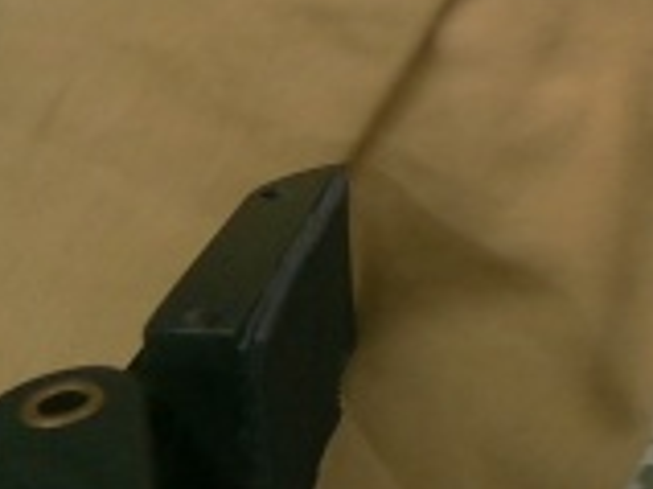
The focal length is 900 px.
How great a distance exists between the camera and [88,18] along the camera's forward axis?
0.13 meters

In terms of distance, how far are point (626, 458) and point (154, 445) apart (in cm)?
4.7

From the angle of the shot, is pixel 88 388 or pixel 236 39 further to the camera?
pixel 236 39

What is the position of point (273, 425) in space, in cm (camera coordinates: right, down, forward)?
(-0.4, 1.4, 7.2)

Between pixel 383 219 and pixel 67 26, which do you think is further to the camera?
pixel 67 26

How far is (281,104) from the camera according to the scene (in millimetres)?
114

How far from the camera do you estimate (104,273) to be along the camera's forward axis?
116 mm

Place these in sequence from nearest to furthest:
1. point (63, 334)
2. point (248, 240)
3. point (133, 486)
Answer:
1. point (133, 486)
2. point (248, 240)
3. point (63, 334)

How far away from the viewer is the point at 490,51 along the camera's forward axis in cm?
10.7

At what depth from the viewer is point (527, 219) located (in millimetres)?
97

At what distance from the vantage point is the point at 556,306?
9.4 cm

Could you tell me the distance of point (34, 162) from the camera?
12.6 cm

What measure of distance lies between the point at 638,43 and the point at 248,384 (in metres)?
0.07

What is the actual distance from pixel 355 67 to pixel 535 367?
1.72 inches

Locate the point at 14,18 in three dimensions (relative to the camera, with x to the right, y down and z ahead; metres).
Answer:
(-0.043, -0.032, 0.136)

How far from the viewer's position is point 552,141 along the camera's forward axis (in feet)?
0.33

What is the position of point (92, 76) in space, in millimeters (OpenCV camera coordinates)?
(-31, -23, 128)

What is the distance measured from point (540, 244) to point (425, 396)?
2.0cm

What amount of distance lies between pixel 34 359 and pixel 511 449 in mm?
58

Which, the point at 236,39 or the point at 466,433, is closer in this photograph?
the point at 466,433

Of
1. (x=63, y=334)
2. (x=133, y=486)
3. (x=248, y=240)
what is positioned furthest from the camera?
(x=63, y=334)

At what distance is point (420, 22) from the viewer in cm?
11.1
